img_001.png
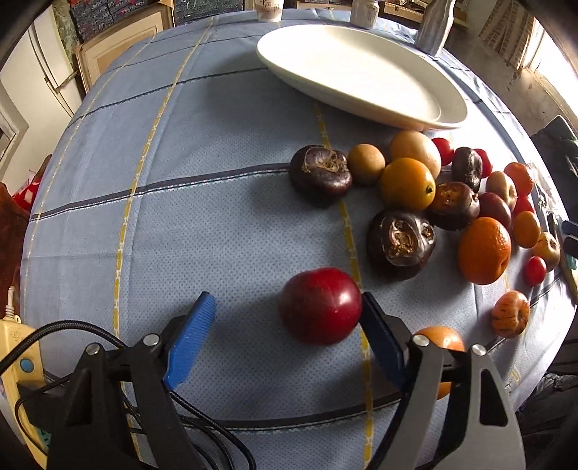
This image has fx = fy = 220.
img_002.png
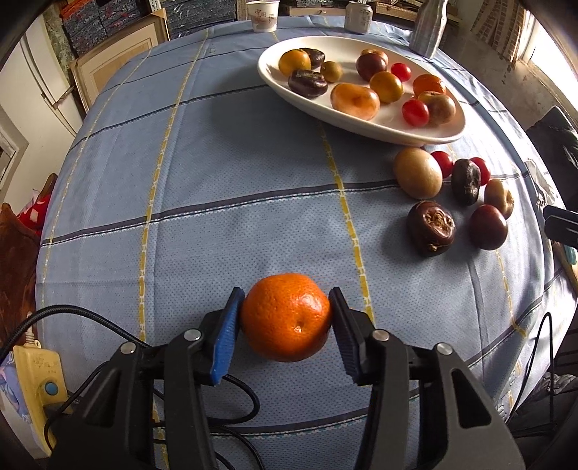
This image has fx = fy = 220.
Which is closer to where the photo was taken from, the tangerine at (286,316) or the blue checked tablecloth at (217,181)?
Should be the tangerine.
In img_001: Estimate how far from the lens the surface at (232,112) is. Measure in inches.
The depth is 6.9 inches.
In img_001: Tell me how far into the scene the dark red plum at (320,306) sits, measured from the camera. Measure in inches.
Depth: 3.4 inches.
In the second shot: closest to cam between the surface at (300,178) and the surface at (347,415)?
Looks like the surface at (347,415).
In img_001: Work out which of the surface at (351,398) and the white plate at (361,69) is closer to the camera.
The surface at (351,398) sits closer.
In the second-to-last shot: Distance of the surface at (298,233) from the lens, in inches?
5.3 inches or so.
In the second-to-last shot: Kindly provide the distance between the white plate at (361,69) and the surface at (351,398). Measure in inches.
About 12.8 inches.
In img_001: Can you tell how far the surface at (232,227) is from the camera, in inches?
Maybe 5.3 inches.
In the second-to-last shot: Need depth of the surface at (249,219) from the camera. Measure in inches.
About 5.4 inches.
